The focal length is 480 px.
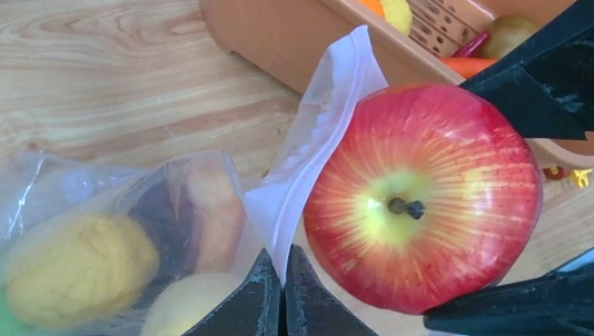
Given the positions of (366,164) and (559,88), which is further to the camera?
(559,88)

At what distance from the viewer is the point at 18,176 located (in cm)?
35.6

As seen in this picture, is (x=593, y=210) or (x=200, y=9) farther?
(x=593, y=210)

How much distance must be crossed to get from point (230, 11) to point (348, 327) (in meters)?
0.35

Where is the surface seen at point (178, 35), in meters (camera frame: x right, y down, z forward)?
(-0.109, -0.120, 0.445)

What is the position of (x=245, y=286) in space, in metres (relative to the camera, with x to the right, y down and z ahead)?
(-0.012, 0.026, 0.105)

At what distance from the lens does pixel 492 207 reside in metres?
0.14

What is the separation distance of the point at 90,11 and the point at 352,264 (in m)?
0.37

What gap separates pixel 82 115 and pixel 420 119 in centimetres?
32.9

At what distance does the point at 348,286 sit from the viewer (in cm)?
15.2

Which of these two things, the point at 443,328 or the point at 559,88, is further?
the point at 559,88

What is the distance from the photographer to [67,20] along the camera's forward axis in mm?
408

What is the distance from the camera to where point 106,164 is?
15.30 inches

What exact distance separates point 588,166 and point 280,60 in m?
0.26

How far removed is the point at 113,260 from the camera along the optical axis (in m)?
0.25

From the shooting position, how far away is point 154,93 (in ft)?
1.38

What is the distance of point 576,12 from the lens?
6.37 inches
